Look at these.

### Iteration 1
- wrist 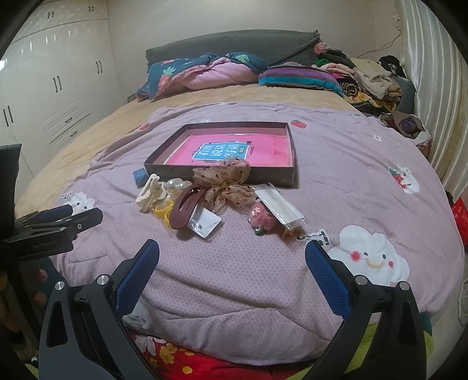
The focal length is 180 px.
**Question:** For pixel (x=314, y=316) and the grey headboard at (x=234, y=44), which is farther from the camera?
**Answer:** The grey headboard at (x=234, y=44), it's more distant.


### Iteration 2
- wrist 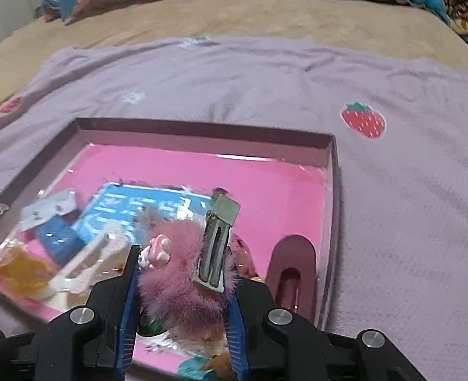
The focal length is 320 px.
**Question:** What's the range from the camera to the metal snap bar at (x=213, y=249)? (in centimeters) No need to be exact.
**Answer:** Roughly 11 cm from the viewpoint.

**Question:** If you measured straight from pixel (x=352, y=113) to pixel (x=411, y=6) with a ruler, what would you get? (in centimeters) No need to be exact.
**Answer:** It comes to 84 cm.

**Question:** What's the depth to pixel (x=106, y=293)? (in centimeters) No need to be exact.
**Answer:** It's about 9 cm away.

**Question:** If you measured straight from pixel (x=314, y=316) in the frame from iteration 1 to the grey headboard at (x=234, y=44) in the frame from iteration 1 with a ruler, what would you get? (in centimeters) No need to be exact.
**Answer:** approx 230 cm

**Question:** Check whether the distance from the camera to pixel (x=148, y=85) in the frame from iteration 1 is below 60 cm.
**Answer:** Nope.

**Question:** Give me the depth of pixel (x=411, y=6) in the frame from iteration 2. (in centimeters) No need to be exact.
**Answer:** The camera is 81 cm from pixel (x=411, y=6) in the frame from iteration 2.

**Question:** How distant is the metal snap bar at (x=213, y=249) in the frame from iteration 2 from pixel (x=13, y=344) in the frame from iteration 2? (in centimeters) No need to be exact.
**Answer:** Estimated: 7 cm.

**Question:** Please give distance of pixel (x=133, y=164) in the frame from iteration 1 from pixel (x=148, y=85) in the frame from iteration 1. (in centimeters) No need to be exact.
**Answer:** It comes to 137 cm.

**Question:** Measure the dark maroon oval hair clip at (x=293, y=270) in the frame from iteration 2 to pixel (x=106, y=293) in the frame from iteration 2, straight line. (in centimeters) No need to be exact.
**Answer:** That's roughly 14 cm.

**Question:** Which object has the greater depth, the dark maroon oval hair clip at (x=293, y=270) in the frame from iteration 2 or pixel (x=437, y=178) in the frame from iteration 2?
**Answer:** Pixel (x=437, y=178) in the frame from iteration 2 is farther.

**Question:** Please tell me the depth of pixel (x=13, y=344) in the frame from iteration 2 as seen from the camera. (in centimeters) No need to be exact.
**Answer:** Pixel (x=13, y=344) in the frame from iteration 2 sits about 6 cm away.

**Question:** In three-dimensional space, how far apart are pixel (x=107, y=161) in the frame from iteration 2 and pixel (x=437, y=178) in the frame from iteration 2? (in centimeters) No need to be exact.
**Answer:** Roughly 36 cm in a straight line.

